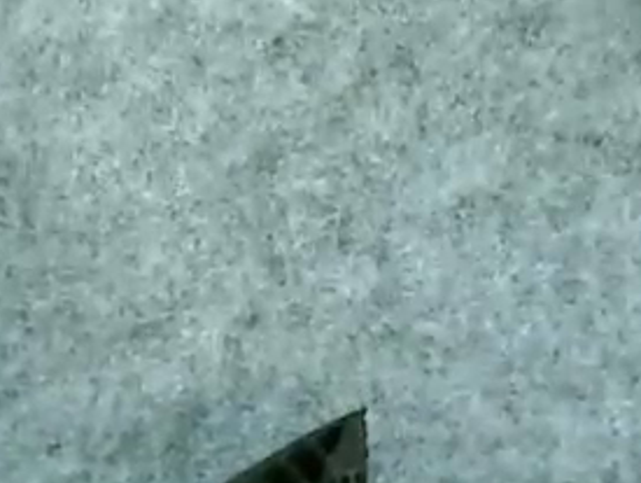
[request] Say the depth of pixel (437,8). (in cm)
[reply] The photo places pixel (437,8) at a depth of 13.6 cm.
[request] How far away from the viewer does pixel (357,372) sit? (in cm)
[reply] The range from the camera to pixel (357,372) is 13.5 cm.
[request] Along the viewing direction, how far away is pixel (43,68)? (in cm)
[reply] Pixel (43,68) sits 15.1 cm from the camera.
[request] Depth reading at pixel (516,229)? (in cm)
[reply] The camera depth at pixel (516,229) is 13.0 cm.
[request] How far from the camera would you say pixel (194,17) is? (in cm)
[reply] Pixel (194,17) is at a depth of 14.5 cm.
